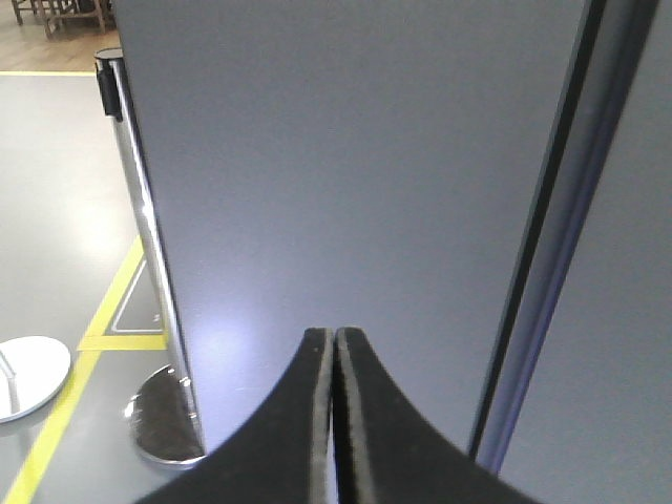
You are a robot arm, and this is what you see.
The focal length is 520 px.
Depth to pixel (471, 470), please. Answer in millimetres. The camera sees pixel (471, 470) at a depth of 67 mm.
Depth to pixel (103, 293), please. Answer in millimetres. The camera sees pixel (103, 293) at a depth of 1698 mm.
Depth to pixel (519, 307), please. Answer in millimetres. The camera sees pixel (519, 307) at a depth of 621 mm.
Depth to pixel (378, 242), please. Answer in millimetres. The camera sees pixel (378, 242) at a depth of 533 mm.
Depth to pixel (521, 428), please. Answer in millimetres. The camera sees pixel (521, 428) at a depth of 704 mm.
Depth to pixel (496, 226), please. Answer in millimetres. The camera sees pixel (496, 226) at a depth of 523 mm.
